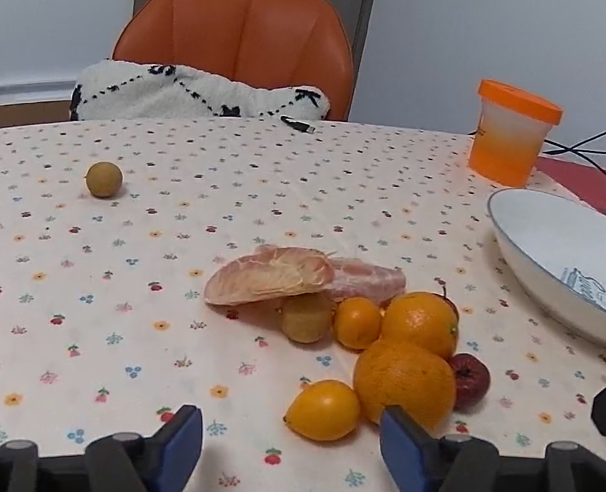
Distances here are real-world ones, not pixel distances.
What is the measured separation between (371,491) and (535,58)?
126.5 centimetres

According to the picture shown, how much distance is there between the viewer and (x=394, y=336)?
0.706 ft

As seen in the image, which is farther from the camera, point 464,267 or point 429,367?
point 464,267

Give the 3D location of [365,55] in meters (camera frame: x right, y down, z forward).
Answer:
(0.246, -0.762, 1.835)

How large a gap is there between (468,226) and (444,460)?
32.3 cm

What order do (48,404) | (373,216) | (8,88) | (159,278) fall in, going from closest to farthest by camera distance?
(48,404) → (159,278) → (373,216) → (8,88)

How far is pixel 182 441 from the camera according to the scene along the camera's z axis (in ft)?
0.396

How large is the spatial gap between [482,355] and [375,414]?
0.325ft

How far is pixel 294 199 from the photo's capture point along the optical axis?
1.244ft

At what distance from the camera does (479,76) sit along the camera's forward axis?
51.67 inches

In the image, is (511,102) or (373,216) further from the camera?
(511,102)

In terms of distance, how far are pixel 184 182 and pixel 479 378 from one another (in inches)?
10.37

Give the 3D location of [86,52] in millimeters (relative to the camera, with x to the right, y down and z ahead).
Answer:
(-723, -678, 1460)

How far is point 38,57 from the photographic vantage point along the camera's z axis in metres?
1.389

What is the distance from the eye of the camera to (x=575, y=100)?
1.025 metres

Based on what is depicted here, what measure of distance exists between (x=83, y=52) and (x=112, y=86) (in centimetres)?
85.9

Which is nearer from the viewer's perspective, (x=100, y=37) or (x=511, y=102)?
(x=511, y=102)

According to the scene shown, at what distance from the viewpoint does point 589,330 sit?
265 mm

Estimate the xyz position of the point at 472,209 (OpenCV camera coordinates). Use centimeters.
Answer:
(15.7, -3.6, 43.6)

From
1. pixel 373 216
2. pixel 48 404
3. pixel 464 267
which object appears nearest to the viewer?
pixel 48 404

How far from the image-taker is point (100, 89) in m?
0.797

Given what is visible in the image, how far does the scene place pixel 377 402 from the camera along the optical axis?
7.09 inches

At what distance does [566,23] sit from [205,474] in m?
1.272
